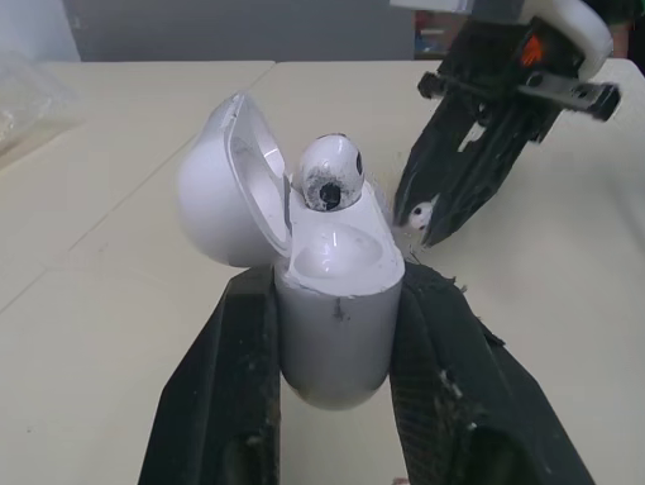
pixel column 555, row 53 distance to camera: 20 centimeters
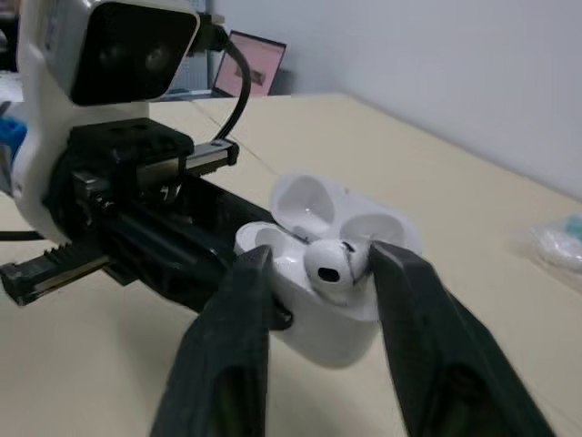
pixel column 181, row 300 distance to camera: 11 centimeters
